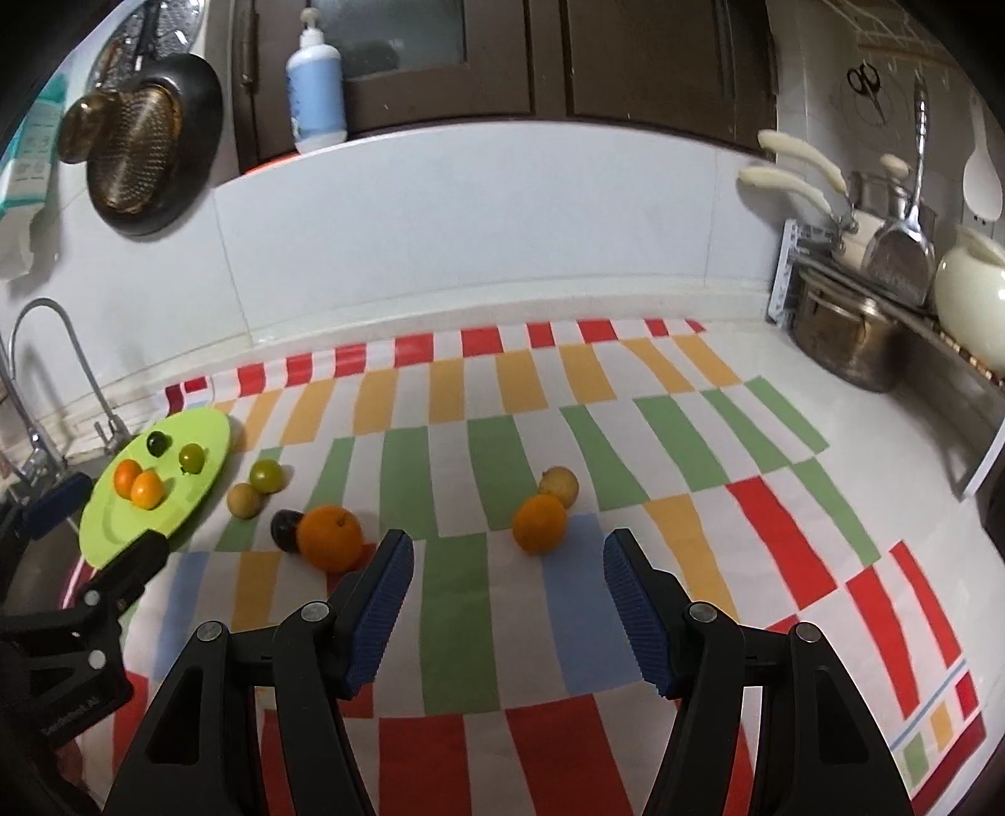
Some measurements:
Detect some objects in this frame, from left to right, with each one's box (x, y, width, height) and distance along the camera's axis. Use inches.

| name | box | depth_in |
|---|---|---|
| green round fruit | [178, 443, 27, 32] | 10.3 |
| light brown round fruit | [226, 483, 37, 37] | 9.1 |
| green round fruit | [249, 459, 36, 36] | 9.9 |
| dark purple fruit | [270, 510, 33, 44] | 8.1 |
| orange fruit | [296, 505, 69, 68] | 7.6 |
| orange fruit | [512, 493, 55, 61] | 8.1 |
| light brown round fruit | [538, 466, 41, 43] | 9.2 |

